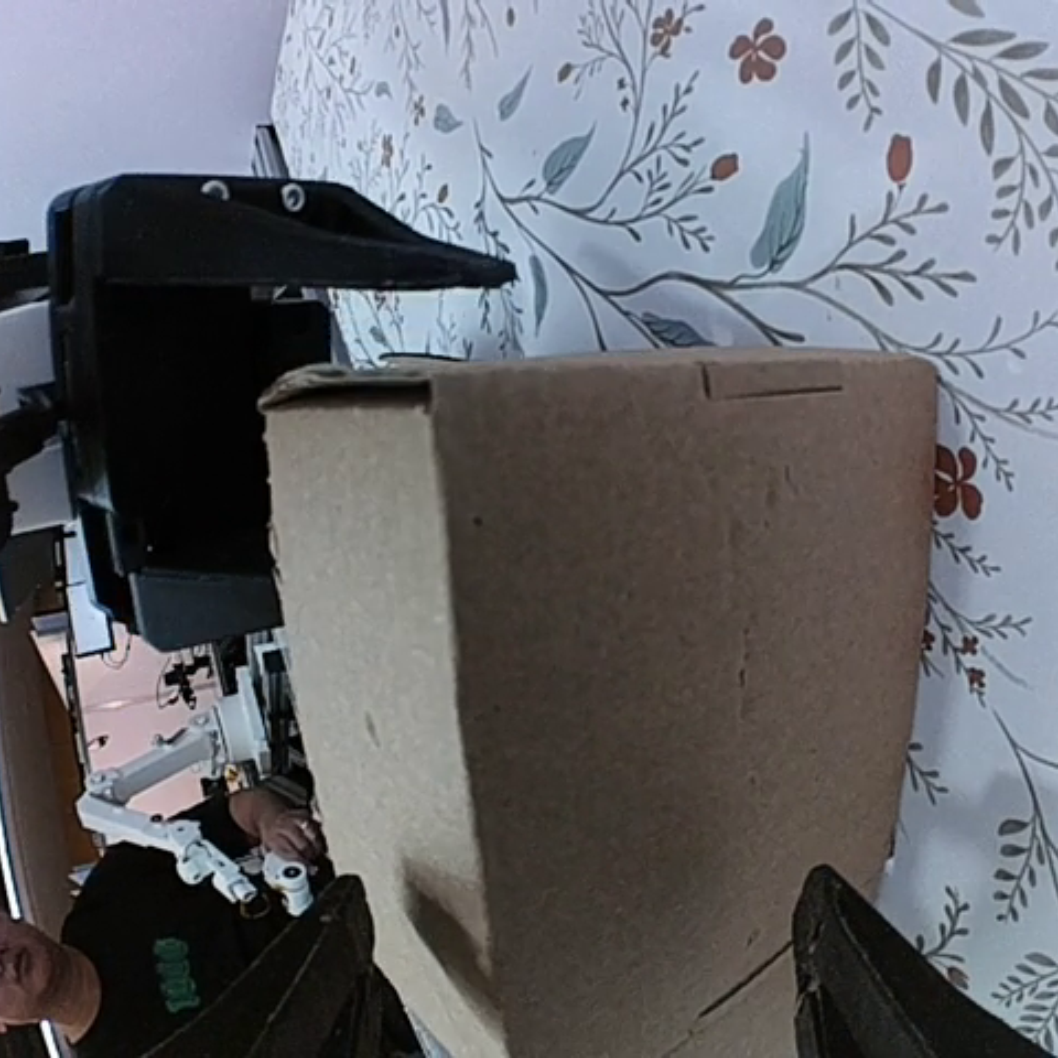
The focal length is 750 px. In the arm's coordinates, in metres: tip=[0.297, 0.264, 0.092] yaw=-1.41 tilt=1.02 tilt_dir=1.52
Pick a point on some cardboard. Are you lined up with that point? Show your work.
Cardboard: at (602, 596)
Where the gripper would land, going straight down: (729, 842)
Offset right in the image ≈ 0.003 m
Offset up in the image ≈ 0.047 m
Image right, in the arm's axes = (cos(yaw), sin(yaw)) = (cos(-1.41), sin(-1.41)) = (0.160, -0.987)
Image up, in the arm's axes = (-sin(yaw), cos(yaw)) = (0.987, 0.160)
Move = offset right × image right + offset up × image up = 0.003 × (0.160, -0.987) + 0.047 × (0.987, 0.160) = (0.047, 0.005) m
Target = tip + move = (0.297, 0.264) + (0.047, 0.005) = (0.344, 0.269) m
Length of the move = √(0.047² + 0.005²) = 0.047 m
Lined up (within 0.02 m)? 0.047 ≥ 0.02, so no
